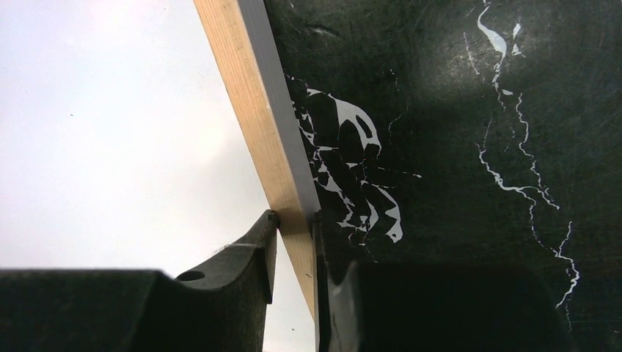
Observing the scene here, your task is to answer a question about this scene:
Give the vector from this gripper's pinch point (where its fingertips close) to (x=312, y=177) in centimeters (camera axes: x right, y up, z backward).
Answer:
(0.8, 1.8, -0.3)

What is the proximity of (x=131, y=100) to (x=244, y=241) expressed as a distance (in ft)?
0.334

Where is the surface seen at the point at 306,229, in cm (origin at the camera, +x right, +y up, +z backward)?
(-0.2, -2.2, -14.1)

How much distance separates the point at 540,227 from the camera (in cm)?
13.7

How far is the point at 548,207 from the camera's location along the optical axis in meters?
0.131

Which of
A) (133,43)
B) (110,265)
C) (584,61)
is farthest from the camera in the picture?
(110,265)

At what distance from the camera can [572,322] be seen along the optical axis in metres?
0.162

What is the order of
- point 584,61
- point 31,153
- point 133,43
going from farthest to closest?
point 31,153
point 133,43
point 584,61

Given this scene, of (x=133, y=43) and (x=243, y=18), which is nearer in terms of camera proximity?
(x=243, y=18)

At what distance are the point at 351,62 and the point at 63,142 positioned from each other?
17.1 cm

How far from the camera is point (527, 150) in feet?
0.395

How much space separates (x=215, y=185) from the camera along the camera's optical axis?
170 millimetres

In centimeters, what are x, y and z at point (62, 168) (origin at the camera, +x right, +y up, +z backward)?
(-15.4, 0.7, -19.5)

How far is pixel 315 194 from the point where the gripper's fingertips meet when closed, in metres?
0.014

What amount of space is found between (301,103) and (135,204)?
13.1cm

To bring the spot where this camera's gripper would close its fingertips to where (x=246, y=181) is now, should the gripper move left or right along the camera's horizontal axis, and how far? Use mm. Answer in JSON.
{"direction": "left", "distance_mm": 25}

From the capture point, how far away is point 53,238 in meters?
0.244

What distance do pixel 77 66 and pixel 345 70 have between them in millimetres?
129

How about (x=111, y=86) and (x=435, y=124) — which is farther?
(x=111, y=86)

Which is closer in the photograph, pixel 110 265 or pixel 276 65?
pixel 276 65

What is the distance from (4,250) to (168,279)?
0.353 metres

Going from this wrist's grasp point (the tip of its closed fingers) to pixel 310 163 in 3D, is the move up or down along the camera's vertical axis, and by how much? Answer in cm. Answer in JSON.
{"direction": "up", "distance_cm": 2.5}

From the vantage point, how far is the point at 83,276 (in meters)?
0.033

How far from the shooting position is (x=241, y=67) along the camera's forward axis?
0.356ft

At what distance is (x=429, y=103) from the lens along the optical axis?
0.392ft

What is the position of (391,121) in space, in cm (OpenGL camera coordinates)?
(3.2, 2.3, -12.7)

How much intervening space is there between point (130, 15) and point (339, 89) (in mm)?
92
